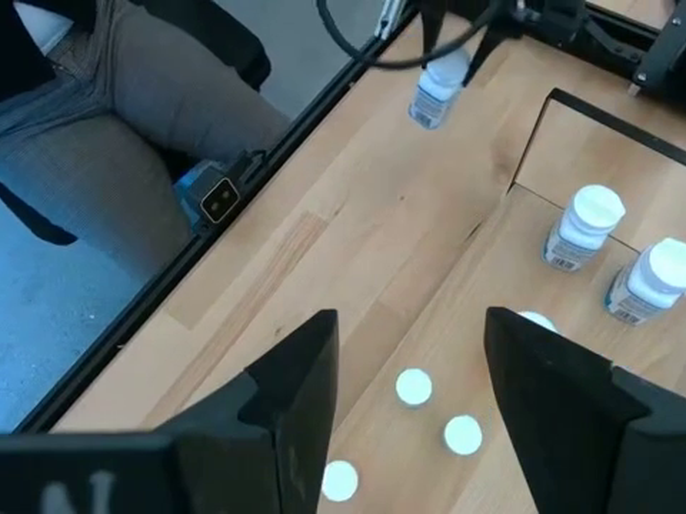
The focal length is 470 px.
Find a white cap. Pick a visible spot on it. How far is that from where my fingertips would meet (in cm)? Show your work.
Where the fingertips would meet: pixel (416, 335), depth ≈ 10.9 cm
White cap: pixel (413, 383), depth ≈ 34.5 cm
Forward = object depth - fingertip depth = 34.5 - 10.9 = 23.6 cm
Right of the fingertips ≈ 2.1 cm
Down from the fingertips ≈ 7.6 cm
Total distance = sqrt(forward^2 + right^2 + down^2) = sqrt(23.6^2 + 2.1^2 + 7.6^2) = 24.9 cm
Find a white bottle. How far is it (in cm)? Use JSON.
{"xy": [595, 212], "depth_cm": 36.4}
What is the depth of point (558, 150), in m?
0.538
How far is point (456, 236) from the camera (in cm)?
50.6
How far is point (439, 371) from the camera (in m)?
0.406
